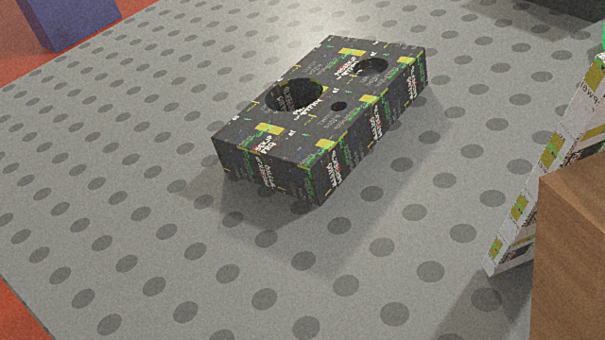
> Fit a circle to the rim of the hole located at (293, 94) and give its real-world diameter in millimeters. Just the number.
52
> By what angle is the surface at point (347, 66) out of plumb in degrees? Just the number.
89
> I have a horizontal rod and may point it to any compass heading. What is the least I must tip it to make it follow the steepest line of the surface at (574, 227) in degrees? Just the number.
90
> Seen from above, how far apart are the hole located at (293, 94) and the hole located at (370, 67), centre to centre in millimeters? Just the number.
72
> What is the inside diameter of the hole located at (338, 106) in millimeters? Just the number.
14
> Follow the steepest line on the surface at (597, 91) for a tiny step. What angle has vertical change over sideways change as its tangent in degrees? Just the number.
90
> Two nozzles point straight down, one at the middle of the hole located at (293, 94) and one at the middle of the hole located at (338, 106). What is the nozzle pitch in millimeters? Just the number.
50
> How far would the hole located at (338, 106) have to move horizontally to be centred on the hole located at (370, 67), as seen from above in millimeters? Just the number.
61
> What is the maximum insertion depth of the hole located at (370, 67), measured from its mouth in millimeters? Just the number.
8
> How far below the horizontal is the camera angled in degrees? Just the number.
38
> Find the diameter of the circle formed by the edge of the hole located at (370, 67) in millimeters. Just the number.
32
